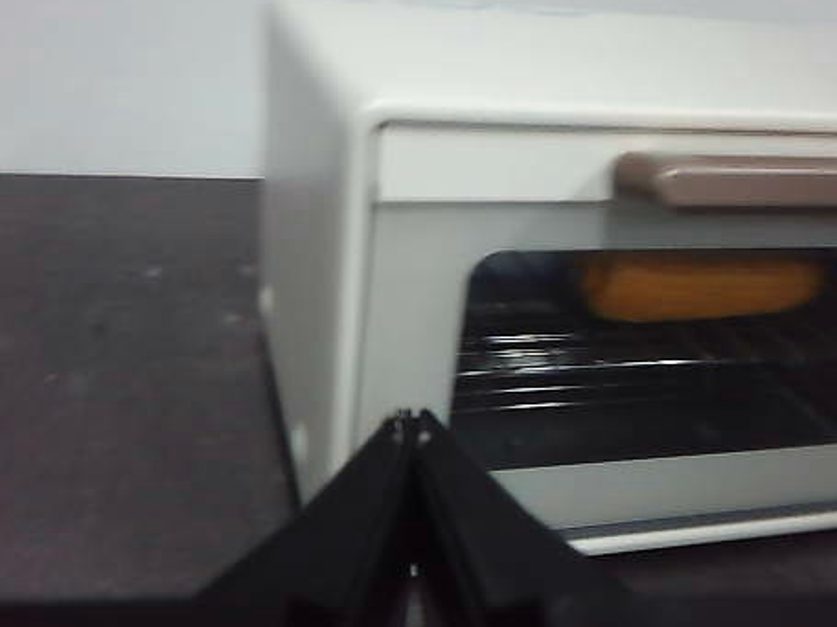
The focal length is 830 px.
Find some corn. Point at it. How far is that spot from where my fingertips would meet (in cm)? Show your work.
Where the fingertips would meet: at (417, 470), depth ~ 12.3 cm
Corn: at (701, 285), depth ~ 37.4 cm
Forward = object depth - fingertip depth = 37.4 - 12.3 = 25.1 cm
Right of the fingertips ~ 12.9 cm
Down from the fingertips ~ -2.2 cm
Total distance = sqrt(forward**2 + right**2 + down**2) = sqrt(25.1**2 + 12.9**2 + (-2.2)**2) = 28.3 cm
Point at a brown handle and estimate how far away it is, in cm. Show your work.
Pixel: (801, 179)
Opposite edges: (798, 157), (798, 208)
Span in pixels = 208 - 157 = 51 px
Physical span ~ 1.6 cm
Distance = focal length * physical span / span in pixels = 830 * 1.6 / 51 = 26.0 cm
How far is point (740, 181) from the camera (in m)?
0.237
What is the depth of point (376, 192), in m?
0.243
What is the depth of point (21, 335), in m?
0.483
